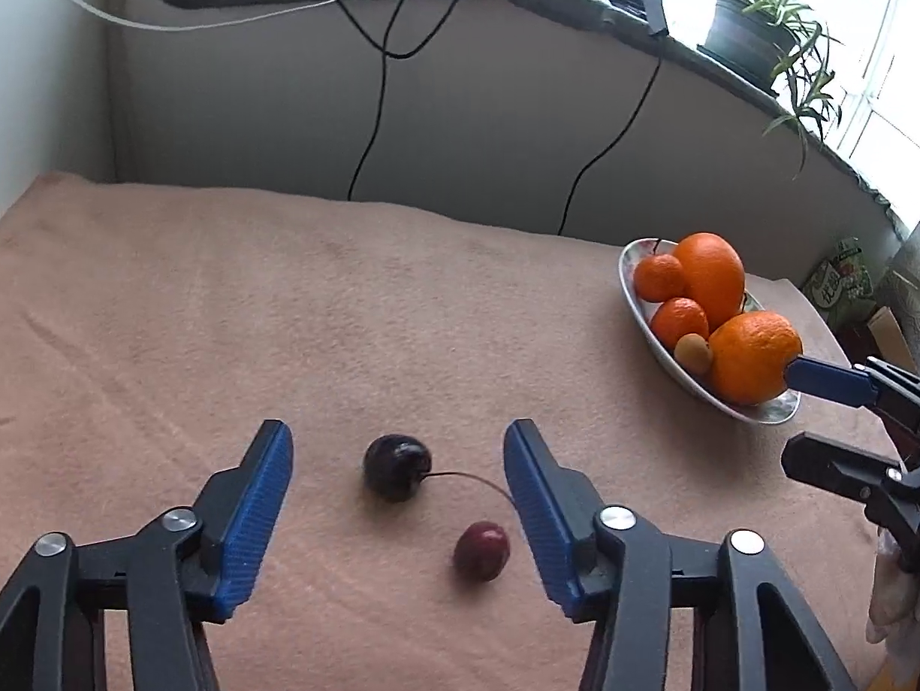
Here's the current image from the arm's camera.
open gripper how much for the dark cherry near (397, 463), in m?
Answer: 0.025 meters
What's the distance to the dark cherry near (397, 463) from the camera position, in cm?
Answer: 17.3 centimeters
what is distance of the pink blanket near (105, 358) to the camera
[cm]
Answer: 18.9 centimeters
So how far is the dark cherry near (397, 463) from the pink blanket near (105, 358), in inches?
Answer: 5.8 inches
